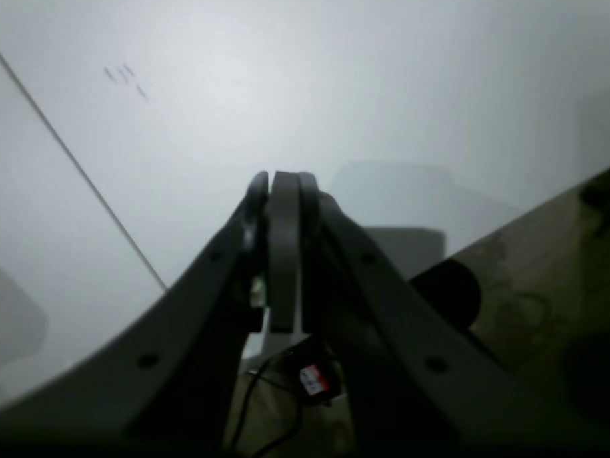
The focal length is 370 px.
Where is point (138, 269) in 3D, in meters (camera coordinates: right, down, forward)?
(-0.069, 0.017, 0.149)

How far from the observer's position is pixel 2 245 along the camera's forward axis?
14.6 centimetres

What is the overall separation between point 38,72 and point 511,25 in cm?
17.5

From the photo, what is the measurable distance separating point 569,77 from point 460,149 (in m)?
0.046

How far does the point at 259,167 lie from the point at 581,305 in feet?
2.740

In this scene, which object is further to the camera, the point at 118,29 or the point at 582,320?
the point at 582,320

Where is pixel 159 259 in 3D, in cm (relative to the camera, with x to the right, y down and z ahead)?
(-6.0, 1.2, 14.8)

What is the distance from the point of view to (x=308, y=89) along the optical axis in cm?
13.7

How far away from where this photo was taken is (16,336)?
0.504 feet

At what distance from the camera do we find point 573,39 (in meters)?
0.137

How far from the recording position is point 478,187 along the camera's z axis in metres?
0.146

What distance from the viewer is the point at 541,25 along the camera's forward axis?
0.444ft

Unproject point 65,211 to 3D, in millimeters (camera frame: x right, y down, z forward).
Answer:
(-97, -7, 144)

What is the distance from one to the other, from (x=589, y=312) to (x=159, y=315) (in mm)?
906

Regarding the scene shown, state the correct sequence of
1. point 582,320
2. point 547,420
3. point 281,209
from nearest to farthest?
point 547,420 < point 281,209 < point 582,320

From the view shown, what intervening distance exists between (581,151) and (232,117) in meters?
0.134

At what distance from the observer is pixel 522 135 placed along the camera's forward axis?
0.143 meters

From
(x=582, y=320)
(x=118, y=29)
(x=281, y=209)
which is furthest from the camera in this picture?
(x=582, y=320)

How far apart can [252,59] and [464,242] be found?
10.9 cm

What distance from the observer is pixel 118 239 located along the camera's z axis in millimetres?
147

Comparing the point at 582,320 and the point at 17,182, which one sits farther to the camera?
the point at 582,320

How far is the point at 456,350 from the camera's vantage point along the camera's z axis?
2.42 inches
